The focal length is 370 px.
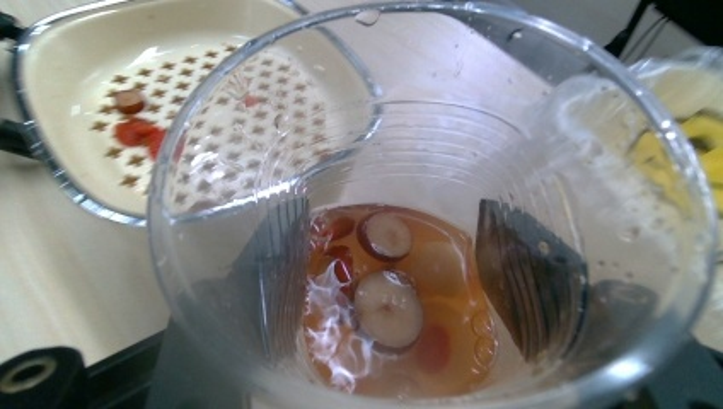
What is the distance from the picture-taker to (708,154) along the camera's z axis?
9.51 inches

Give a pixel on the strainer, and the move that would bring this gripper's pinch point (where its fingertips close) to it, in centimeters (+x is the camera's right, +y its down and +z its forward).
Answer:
(137,128), offset (-11.6, -4.5, 6.4)

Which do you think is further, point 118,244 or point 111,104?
point 118,244

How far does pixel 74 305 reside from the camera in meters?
0.225

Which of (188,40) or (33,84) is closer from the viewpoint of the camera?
(33,84)

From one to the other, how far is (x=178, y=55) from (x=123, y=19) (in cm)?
2.9

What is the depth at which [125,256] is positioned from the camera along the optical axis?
24.6 centimetres

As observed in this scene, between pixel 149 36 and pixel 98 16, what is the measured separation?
0.078ft

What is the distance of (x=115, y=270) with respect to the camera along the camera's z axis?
0.788 feet

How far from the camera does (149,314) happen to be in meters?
0.230

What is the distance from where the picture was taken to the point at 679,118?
0.245 meters

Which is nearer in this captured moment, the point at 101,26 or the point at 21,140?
the point at 101,26

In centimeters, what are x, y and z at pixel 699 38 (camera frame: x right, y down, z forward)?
(68.9, -33.9, 74.7)

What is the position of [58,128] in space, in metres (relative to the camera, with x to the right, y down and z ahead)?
(-0.135, -0.034, 0.164)

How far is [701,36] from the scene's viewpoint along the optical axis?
2.443ft

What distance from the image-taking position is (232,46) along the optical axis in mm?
223

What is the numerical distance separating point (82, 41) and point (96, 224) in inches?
4.99

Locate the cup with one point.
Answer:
(595, 171)

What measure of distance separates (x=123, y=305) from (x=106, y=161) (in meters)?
0.110
